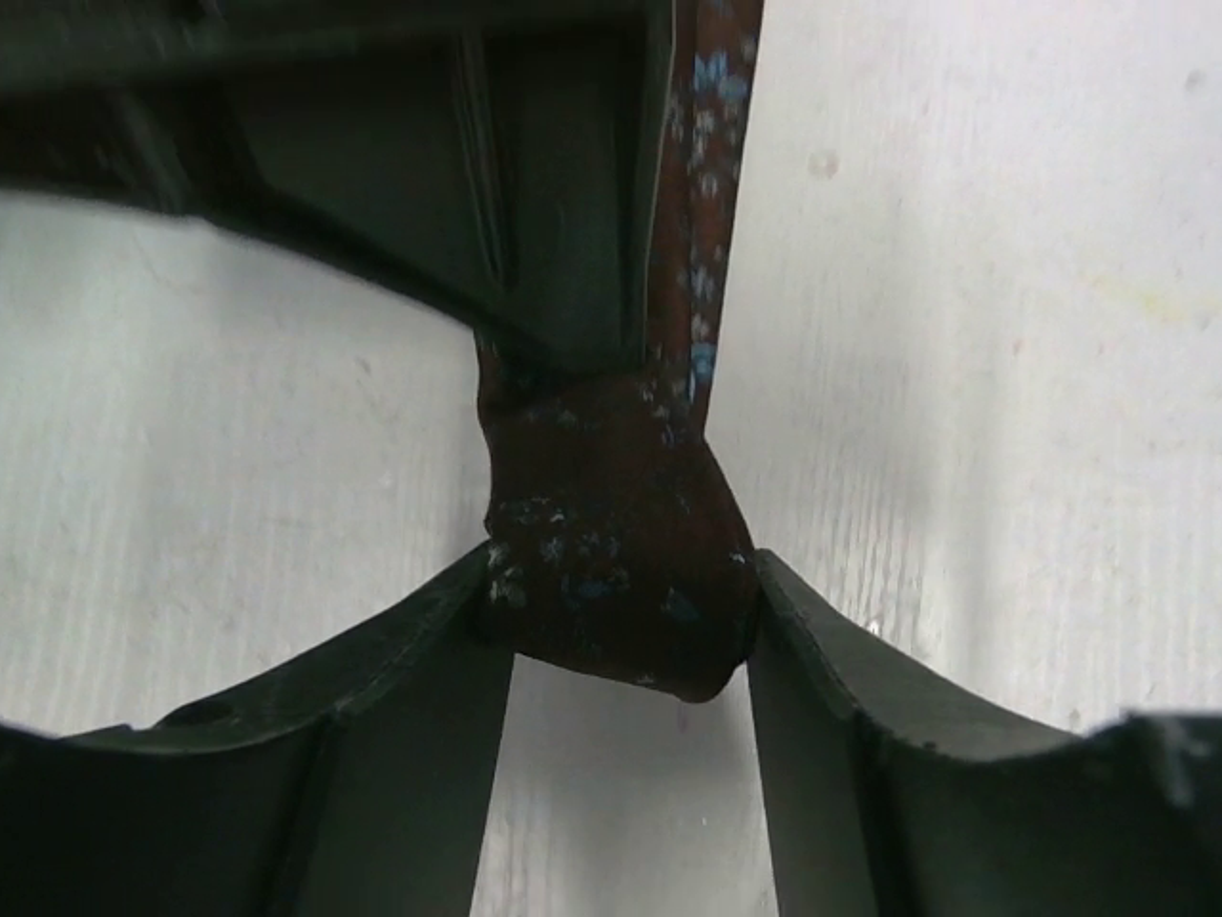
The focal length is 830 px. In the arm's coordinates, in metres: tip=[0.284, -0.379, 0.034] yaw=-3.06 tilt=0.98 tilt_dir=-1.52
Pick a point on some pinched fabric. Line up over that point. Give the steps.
Pinched fabric: pixel (617, 572)
Where the gripper would land: (627, 562)
Error right in the image ≈ -0.001 m
Error up in the image ≈ -0.002 m
Image right, in the arm's axes = (cos(yaw), sin(yaw)) = (cos(-3.06), sin(-3.06)) = (-0.997, -0.082)
Image up, in the arm's axes = (-sin(yaw), cos(yaw)) = (0.082, -0.997)
Move = error right × image right + error up × image up = -0.001 × (-0.997, -0.082) + (-0.002) × (0.082, -0.997) = (0.001, 0.002) m
New position = tip + move = (0.284, -0.379) + (0.001, 0.002) = (0.285, -0.377) m
Distance to move = √(0.001² + 0.002²) = 0.002 m
Lined up before the move (within 0.02 m)? 0.002 < 0.02, so yes
